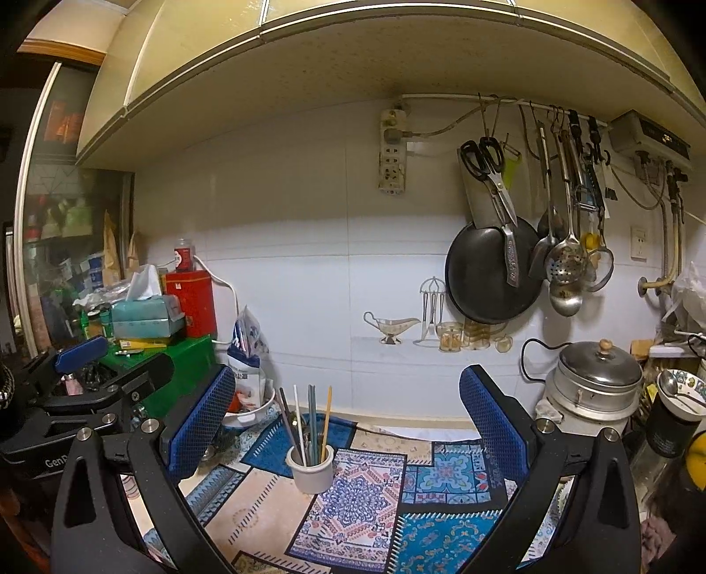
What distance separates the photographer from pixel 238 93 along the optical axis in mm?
446

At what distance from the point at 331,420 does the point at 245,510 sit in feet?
1.178

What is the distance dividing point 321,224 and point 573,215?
57.6 cm

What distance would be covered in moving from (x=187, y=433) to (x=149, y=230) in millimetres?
1034

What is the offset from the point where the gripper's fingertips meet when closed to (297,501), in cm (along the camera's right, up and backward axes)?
(-9.8, -39.3, -30.3)

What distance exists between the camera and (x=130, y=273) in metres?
0.709

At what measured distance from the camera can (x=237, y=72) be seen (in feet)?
1.185

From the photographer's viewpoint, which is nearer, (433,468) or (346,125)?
(433,468)

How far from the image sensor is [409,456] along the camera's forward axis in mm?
559

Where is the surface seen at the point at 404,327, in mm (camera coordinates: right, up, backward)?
(142, -85, -630)

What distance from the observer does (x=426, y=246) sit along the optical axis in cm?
58.2

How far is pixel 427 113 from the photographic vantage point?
1.656ft

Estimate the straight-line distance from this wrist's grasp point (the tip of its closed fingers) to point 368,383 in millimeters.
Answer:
590

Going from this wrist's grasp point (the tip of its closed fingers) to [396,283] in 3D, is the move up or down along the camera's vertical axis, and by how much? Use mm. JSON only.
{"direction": "up", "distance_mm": 55}

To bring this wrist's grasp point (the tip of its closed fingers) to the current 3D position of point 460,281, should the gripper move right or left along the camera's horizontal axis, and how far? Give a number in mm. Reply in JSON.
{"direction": "right", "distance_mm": 232}

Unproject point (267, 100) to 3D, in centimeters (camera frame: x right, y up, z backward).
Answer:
(-18.1, 44.6, -50.0)

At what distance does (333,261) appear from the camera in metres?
0.645

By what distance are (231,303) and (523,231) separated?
0.764m

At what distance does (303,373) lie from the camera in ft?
2.385

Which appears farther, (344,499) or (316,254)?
(316,254)

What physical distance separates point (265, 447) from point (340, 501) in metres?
0.258

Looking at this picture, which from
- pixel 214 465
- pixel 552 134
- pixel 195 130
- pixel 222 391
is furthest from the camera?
pixel 195 130

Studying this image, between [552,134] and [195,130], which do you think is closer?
[552,134]

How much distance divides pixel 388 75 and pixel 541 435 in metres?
0.591

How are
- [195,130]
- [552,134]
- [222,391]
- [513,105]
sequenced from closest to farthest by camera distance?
1. [222,391]
2. [552,134]
3. [513,105]
4. [195,130]

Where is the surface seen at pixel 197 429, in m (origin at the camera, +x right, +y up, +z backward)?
(-0.051, -0.048, -0.076)

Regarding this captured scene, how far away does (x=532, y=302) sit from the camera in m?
0.496
